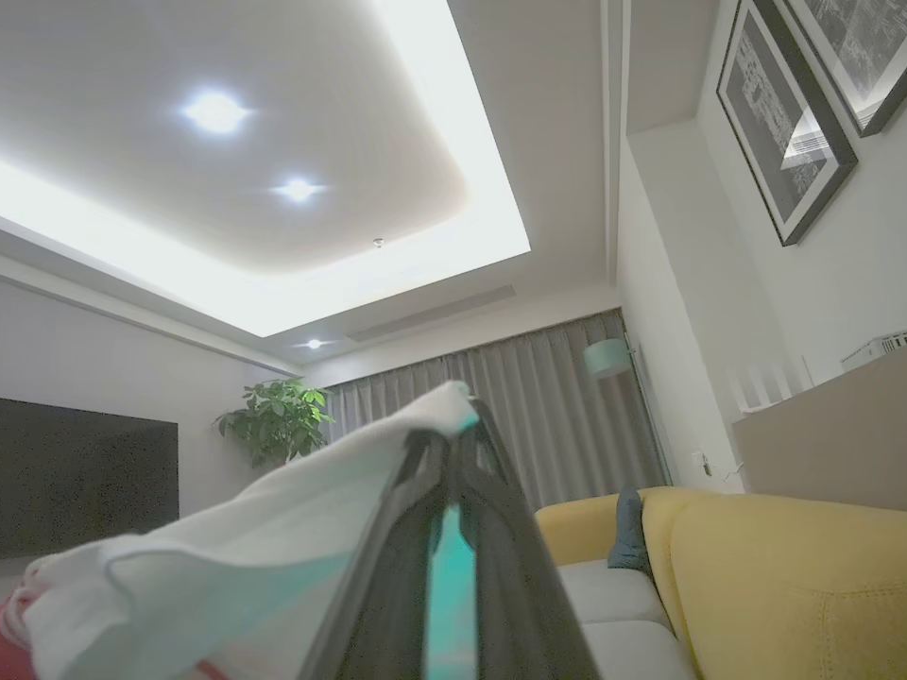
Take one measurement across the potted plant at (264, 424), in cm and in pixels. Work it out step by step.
Actual size ≈ 73.1 cm
Opposite edges: (224, 436), (320, 409)
Apparent size = √((320 - 224)² + (436 - 409)²) = 100 px
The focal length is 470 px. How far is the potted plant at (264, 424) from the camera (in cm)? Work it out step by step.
Distance from the camera = focal length × actual size / apparent size = 470 × 73.1 / 100 = 343.6 cm
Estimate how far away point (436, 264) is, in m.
3.30
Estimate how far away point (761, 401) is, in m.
1.55
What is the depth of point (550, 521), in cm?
272.7
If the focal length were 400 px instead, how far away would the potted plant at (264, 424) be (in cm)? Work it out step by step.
Distance from the camera = focal length × actual size / apparent size = 400 × 73.1 / 100 = 292.4 cm
